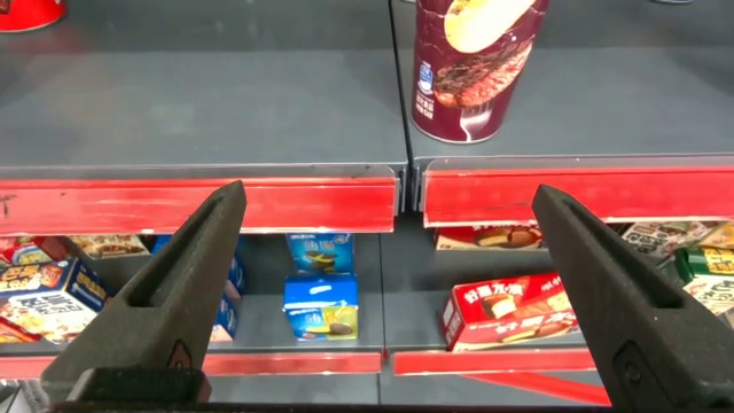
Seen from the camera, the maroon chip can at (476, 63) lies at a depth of 8.0 in.
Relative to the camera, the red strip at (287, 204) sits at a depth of 9.7 in.
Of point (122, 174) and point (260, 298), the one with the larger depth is point (260, 298).
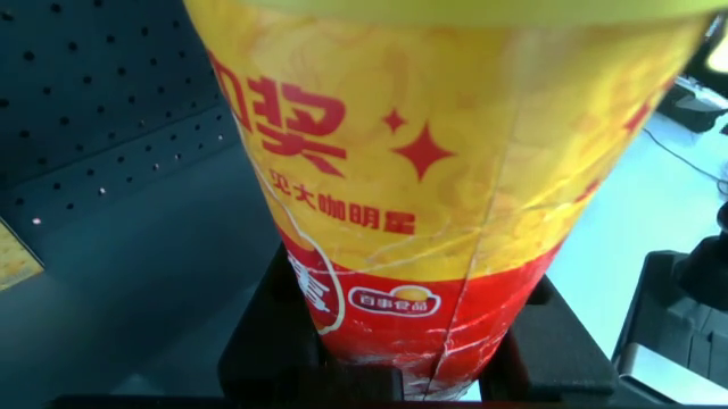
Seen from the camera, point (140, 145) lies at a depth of 12.7 in.
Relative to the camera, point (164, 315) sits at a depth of 11.0 in.
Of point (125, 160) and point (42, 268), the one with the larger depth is point (125, 160).
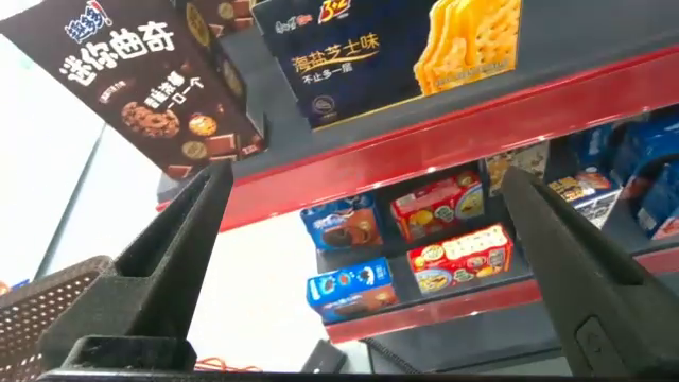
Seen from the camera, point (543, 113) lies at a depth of 9.3 in.
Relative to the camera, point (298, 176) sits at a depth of 10.2 in.
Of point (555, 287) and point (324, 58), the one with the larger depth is point (324, 58).
